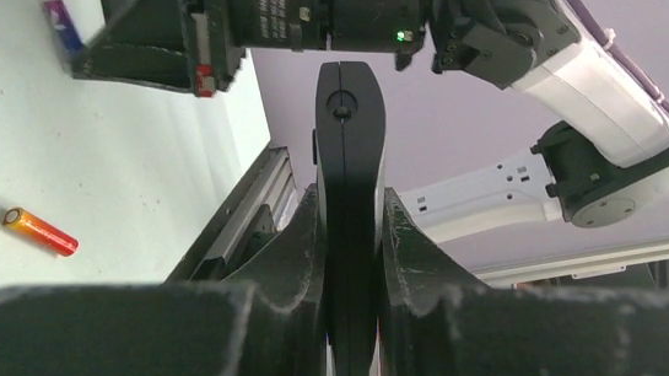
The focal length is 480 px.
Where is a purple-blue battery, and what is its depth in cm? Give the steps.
Position in the image: (59, 17)
Opposite edges: (51, 0), (76, 51)
Size in the image = √((76 − 51)² + (51 − 0)²) = 57 px
True size ≈ 3.2 cm
Depth = focal length × true size ÷ size in the image = 480 × 3.2 ÷ 57 = 26.9 cm
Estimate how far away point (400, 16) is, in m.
0.262
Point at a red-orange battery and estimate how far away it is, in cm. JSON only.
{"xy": [19, 220], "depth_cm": 22.2}
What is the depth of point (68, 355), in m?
0.036
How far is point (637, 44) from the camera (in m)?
0.791
